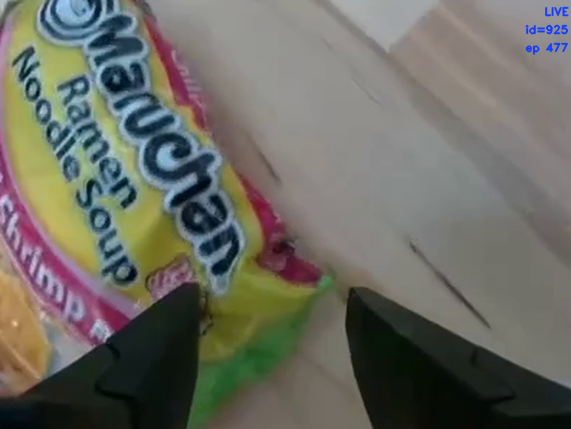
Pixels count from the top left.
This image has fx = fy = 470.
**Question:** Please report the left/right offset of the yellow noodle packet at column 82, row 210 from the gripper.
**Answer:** left 1.9 inches

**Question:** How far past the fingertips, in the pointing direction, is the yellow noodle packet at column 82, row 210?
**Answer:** approx. 0.6 inches

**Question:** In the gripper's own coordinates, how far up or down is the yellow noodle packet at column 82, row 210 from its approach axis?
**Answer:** up 0.7 inches

